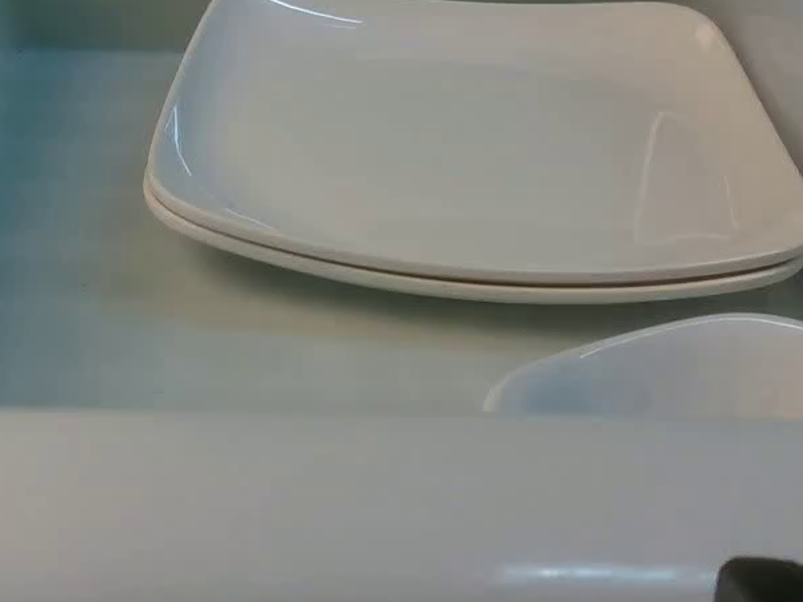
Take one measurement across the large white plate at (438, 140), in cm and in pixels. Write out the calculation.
Actual size ≈ 23.6 cm
Edges: (161, 116), (788, 156)
Size in the image = √((788 − 161)² + (156 − 116)²) = 628 px
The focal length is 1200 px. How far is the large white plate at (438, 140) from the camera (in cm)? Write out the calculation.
Depth = focal length × actual size ÷ size in the image = 1200 × 23.6 ÷ 628 = 45.1 cm
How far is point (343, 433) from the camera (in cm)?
14.0
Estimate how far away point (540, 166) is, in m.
0.47
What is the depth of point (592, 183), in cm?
45.9
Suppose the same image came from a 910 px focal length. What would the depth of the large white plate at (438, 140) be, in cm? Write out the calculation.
Depth = focal length × actual size ÷ size in the image = 910 × 23.6 ÷ 628 = 34.2 cm
